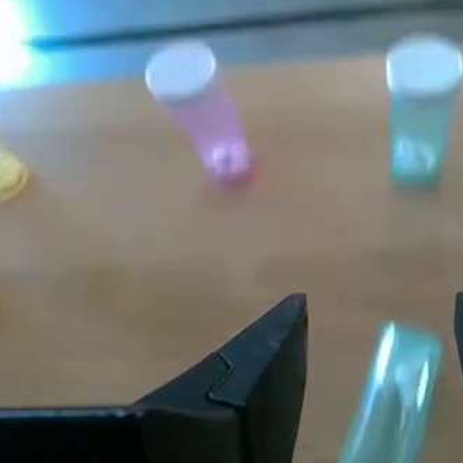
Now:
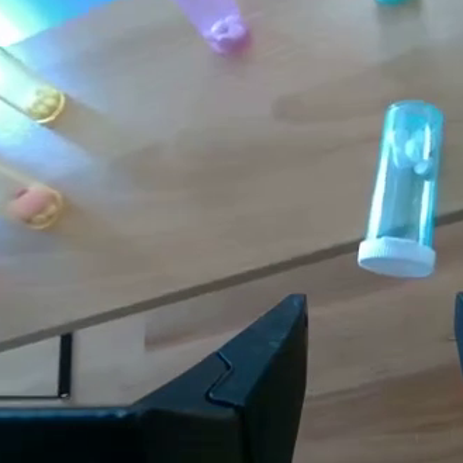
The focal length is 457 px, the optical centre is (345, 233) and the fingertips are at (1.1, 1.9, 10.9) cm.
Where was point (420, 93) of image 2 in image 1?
[422, 297]
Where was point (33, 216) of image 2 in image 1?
out of view
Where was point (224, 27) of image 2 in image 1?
[227, 158]
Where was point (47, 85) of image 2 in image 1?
[11, 157]
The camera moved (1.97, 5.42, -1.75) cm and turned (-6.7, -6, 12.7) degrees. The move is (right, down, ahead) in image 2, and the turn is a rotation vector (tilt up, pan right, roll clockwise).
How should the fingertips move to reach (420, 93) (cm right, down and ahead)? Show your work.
Match in image 1: (422, 297)
Lens distortion: small
Corrected for the turn = (422, 297) rotated by (6.7, 6, -12.7) degrees = (478, 220)
Disparity in y = 220 - 93 = 127 px
Pixels from centre = 220 - 233 = -13 px
Depth = (focal length * move down - pixels from centre * move ahead) / disparity = (457 * 5.42 - (-13) * (-1.75)) / 127 = (2476.94 - 22.75) / 127 = 2454.19 / 127 = 19.3 cm
Right of the camera = (x - centre x) * depth / focal length = (420 - 345) * 19.3 / 457 = 3.2 cm
Down from the camera = (y - centre y) * depth / focal length = (93 - 233) * 19.3 / 457 = -5.9 cm
From the fingertips = (right, down, depth) - fingertips = (3.2, -5.9, 19.3) - (1.1, 1.9, 10.9) = (2.1, -7.8, 8.4) cm
Between the fingers? no
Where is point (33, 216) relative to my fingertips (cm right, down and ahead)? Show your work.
Match in image 1: out of view, so can't triangulate
Estimated depth ≈ 22.3 cm
Right of the camera ≈ -15.5 cm
Down from the camera ≈ -0.8 cm
From the fingertips = (right, down, depth) - fingertips = (-15.5, -0.8, 22.3) - (1.1, 1.9, 10.9) = (-16.6, -2.7, 11.4) cm
Between the fingers? no
